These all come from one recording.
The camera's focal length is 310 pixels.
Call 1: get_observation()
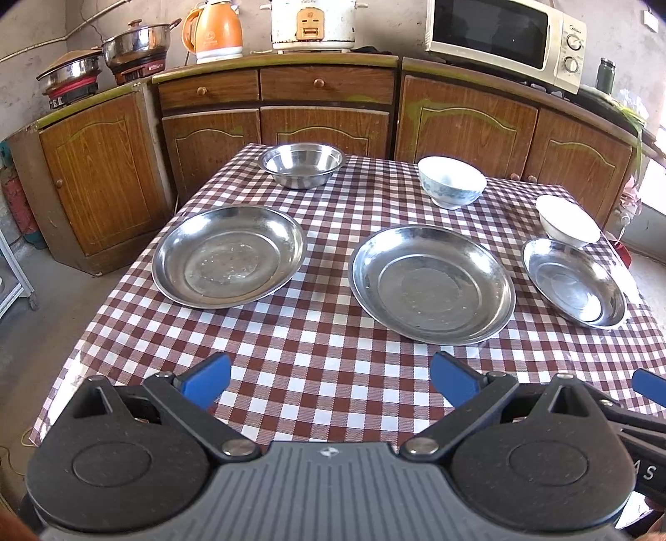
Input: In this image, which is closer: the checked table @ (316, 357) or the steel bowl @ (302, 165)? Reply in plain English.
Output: Out of the checked table @ (316, 357) and the steel bowl @ (302, 165), closest to the camera is the checked table.
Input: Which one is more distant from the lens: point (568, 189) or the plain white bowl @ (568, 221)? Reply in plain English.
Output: Of the two, point (568, 189) and the plain white bowl @ (568, 221), the farther is point (568, 189).
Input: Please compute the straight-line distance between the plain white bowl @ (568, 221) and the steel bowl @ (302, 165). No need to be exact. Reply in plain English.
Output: distance from the plain white bowl @ (568, 221) to the steel bowl @ (302, 165) is roughly 22 inches
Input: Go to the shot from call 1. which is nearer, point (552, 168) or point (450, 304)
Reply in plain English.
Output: Of point (450, 304) and point (552, 168), the one nearer the lens is point (450, 304).
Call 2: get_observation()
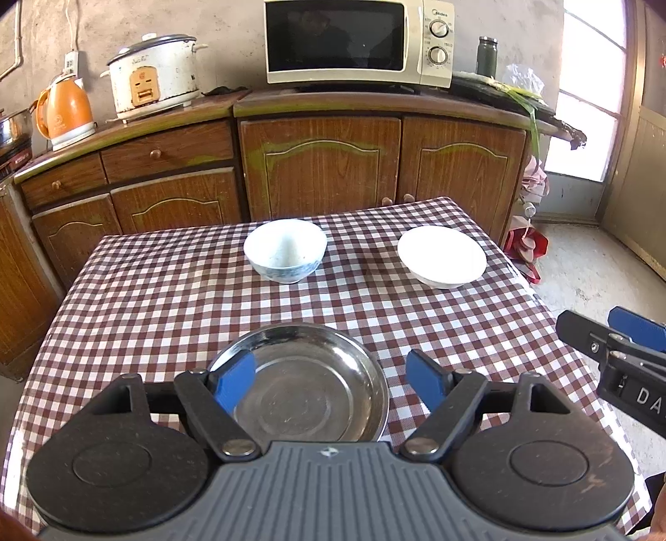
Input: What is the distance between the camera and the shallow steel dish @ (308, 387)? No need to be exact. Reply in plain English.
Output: The camera is separated from the shallow steel dish @ (308, 387) by 14 inches.
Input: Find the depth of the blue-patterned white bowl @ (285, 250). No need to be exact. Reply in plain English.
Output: The picture puts the blue-patterned white bowl @ (285, 250) at a depth of 21 inches.
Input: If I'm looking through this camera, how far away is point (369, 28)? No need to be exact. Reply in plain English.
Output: The distance between the lens and point (369, 28) is 21 inches.
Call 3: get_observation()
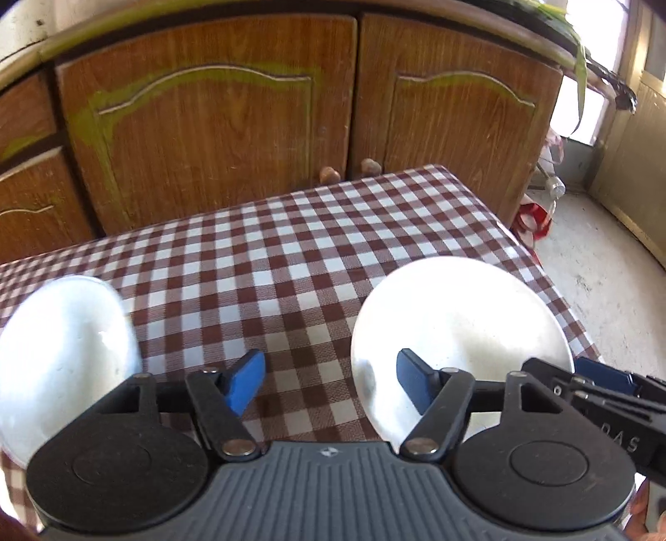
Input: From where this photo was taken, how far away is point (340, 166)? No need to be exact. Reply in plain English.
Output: In this image, the depth of point (340, 166) is roughly 16 inches.
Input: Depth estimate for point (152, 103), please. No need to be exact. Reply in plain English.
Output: The z-distance from the camera to point (152, 103) is 11 inches.
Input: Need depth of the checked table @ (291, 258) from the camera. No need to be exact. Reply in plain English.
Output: Measured from the camera, the checked table @ (291, 258) is 11 inches away.
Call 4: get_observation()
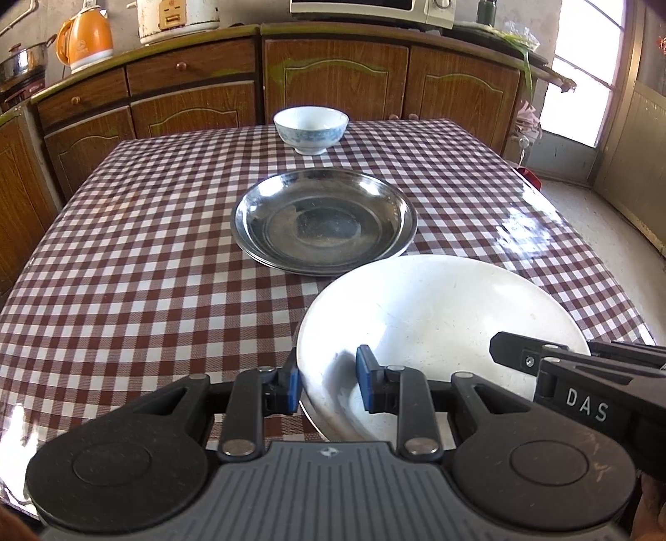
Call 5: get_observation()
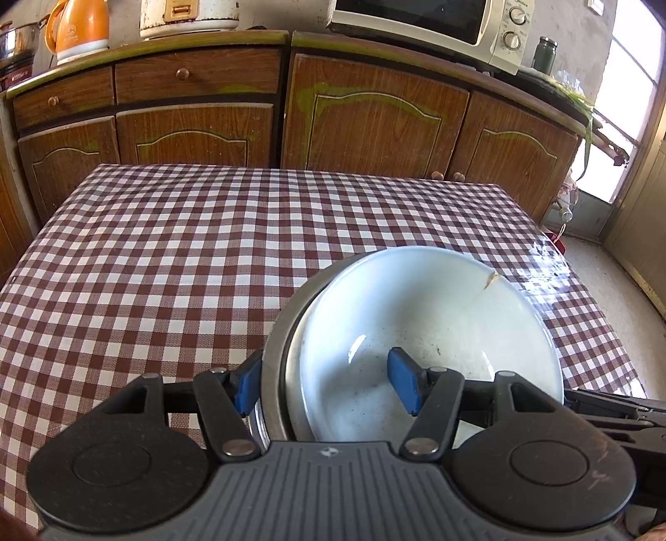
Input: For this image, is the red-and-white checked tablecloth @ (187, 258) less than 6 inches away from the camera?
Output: No.
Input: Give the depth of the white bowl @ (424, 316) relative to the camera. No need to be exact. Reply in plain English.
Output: The camera is separated from the white bowl @ (424, 316) by 6 inches.
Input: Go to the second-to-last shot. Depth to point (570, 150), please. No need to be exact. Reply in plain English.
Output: Point (570, 150) appears at a camera distance of 58 inches.
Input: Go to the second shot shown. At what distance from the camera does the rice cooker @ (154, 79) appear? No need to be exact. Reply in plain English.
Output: The range from the camera to the rice cooker @ (154, 79) is 23 inches.
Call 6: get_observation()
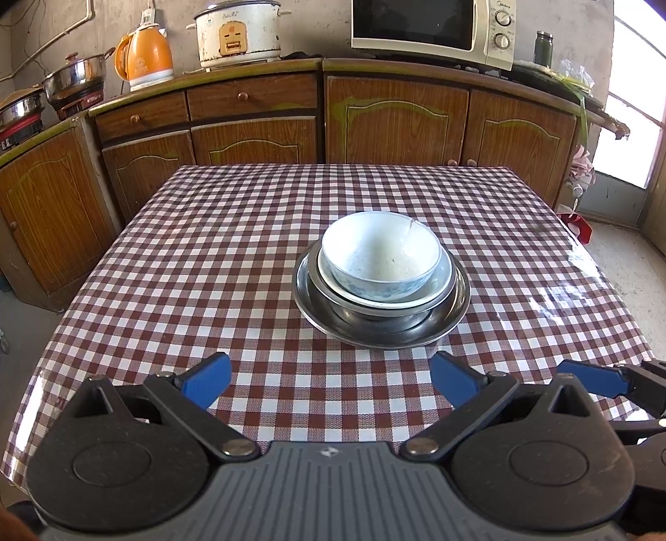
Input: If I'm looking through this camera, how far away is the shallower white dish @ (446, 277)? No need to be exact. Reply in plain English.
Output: From where the picture was taken, the shallower white dish @ (446, 277) is about 12 inches away.
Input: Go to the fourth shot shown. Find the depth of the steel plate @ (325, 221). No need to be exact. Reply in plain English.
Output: The z-distance from the camera to the steel plate @ (325, 221) is 14 inches.
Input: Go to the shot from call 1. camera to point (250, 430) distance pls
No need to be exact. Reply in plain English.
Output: The distance between the camera and point (250, 430) comes out to 10 inches.
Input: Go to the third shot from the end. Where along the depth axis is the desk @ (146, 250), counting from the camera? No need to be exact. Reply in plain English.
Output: The desk @ (146, 250) appears at a camera distance of 13 inches.
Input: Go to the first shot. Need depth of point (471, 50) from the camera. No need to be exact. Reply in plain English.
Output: Seen from the camera, point (471, 50) lies at a depth of 23 inches.
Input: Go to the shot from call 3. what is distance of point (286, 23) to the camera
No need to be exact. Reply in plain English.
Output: Seen from the camera, point (286, 23) lies at a depth of 10 inches.
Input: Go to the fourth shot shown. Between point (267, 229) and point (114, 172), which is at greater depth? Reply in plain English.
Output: Ranking point (267, 229) and point (114, 172) by depth, the farther comes out as point (114, 172).
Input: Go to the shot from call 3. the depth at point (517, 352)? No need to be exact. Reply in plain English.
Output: The depth of point (517, 352) is 6 inches.
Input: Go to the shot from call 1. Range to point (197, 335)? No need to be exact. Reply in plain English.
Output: Looking through the camera, point (197, 335) is about 13 inches away.
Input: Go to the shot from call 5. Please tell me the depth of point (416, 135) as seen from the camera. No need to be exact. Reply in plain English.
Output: The distance between the camera and point (416, 135) comes out to 23 inches.
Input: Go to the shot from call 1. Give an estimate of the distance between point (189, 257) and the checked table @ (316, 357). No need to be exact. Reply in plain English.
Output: The distance separating point (189, 257) and the checked table @ (316, 357) is roughly 9 inches.
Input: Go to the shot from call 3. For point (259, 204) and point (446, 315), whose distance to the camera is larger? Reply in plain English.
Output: Ranking point (259, 204) and point (446, 315) by depth, the farther comes out as point (259, 204).
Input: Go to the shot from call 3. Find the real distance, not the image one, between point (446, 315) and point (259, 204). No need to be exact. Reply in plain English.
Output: The segment joining point (446, 315) and point (259, 204) has a length of 10 inches.
